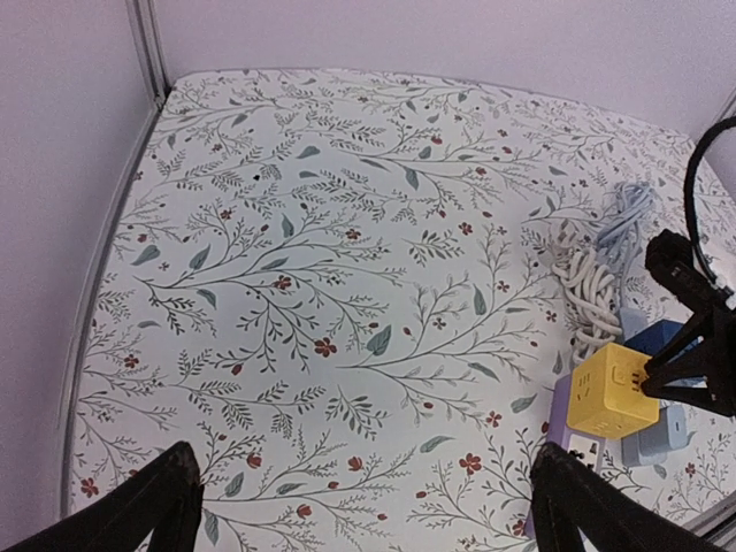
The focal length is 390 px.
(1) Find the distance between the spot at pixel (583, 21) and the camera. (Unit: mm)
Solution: 491
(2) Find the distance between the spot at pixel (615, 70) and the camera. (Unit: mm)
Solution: 571
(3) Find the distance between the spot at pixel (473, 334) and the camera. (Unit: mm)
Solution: 363
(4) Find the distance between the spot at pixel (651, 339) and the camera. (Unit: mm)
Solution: 301
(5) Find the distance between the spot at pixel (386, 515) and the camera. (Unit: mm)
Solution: 269
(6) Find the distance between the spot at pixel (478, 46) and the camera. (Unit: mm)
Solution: 549
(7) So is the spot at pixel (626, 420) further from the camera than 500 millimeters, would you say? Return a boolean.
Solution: false
